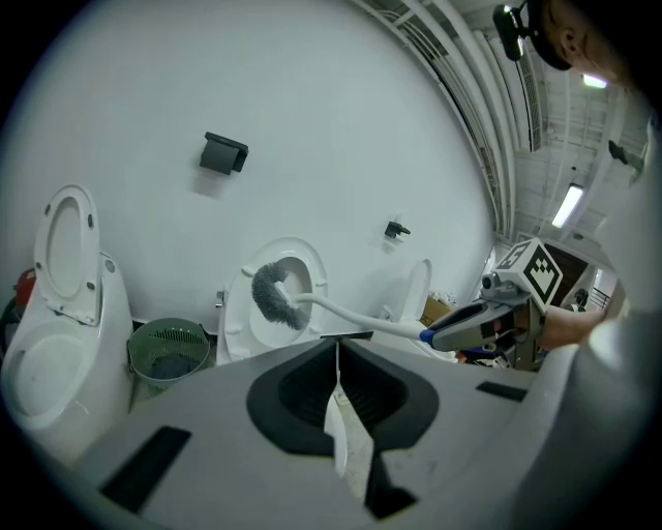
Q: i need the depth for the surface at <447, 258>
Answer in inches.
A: 70.0
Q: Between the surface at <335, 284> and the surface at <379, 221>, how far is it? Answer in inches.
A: 21.3
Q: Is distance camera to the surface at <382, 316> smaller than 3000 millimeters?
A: Yes
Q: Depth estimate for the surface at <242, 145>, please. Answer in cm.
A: 46.6
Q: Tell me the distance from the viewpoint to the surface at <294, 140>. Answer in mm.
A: 630
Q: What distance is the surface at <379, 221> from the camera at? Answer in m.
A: 1.056
